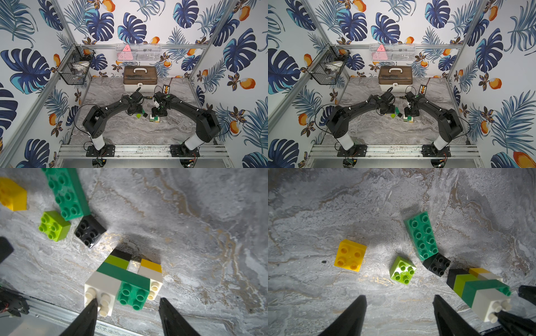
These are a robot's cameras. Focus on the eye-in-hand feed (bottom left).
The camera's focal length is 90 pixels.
(1) how much do we shift the wrist sideways to center the fingers on the partly joined giraffe at (123, 275)
Report lengths in mm.
Solution: Left: 8 mm
(2) Please estimate how far the partly joined giraffe at (123, 275) lies ahead of the gripper tips along its pointing axis. Report lengths in mm.
Solution: 22 mm
(3) My camera shows the partly joined giraffe at (123, 275); should I move up or down in this frame to point straight at it?
A: down
B: up
Solution: B
